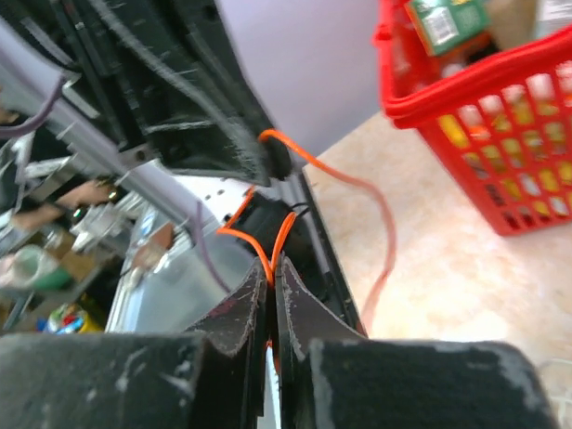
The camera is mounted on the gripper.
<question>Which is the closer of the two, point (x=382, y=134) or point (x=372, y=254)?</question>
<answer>Looking at point (x=382, y=134) and point (x=372, y=254), what sits nearer the lens is point (x=372, y=254).</answer>
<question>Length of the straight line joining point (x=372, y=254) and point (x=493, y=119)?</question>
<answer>The distance from point (x=372, y=254) to point (x=493, y=119) is 27.7 centimeters.</answer>
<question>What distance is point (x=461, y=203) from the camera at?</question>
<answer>Seen from the camera, point (x=461, y=203) lies at a depth of 48.2 centimeters.</answer>
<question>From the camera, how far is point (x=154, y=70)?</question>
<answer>Seen from the camera, point (x=154, y=70) lies at a depth of 17.0 centimeters.</answer>
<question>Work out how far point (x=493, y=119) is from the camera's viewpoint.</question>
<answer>Point (x=493, y=119) appears at a camera distance of 28.1 centimeters.</answer>
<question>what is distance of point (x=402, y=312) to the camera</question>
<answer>The depth of point (x=402, y=312) is 43.9 centimeters.</answer>
